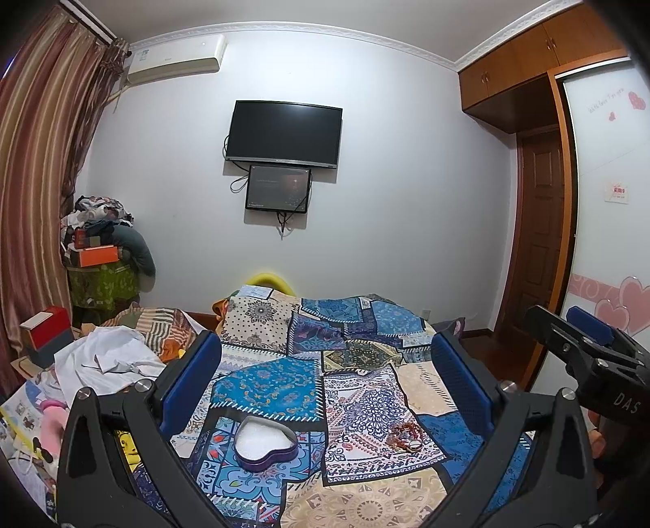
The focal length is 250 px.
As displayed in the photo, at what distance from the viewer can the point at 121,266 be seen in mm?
1227

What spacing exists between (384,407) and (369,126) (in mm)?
1722

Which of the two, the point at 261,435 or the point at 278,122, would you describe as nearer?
the point at 261,435

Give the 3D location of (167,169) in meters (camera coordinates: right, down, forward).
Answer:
(-1.119, -0.653, 1.422)

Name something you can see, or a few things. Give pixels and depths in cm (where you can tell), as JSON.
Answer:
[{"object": "patchwork bedspread", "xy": [358, 390], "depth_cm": 47.8}, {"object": "red box", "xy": [46, 331]}, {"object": "smaller screen", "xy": [278, 188], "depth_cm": 150.1}, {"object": "heart-shaped tin", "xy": [266, 444], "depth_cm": 29.9}]

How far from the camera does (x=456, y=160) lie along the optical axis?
5.623 ft

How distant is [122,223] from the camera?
4.086ft

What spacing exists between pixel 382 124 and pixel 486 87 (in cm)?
94.7

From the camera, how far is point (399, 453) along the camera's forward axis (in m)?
0.28

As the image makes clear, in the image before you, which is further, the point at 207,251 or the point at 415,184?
the point at 415,184

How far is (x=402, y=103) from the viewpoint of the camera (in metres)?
1.58

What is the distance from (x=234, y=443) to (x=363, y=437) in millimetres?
197

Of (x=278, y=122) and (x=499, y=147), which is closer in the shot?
(x=278, y=122)

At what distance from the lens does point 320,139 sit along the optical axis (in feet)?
4.88

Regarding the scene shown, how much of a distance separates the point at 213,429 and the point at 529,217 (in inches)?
95.95

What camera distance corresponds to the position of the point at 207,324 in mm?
1044

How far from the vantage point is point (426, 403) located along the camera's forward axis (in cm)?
41.9

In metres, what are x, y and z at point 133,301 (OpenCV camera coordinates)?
(-1.408, 0.291, 1.415)
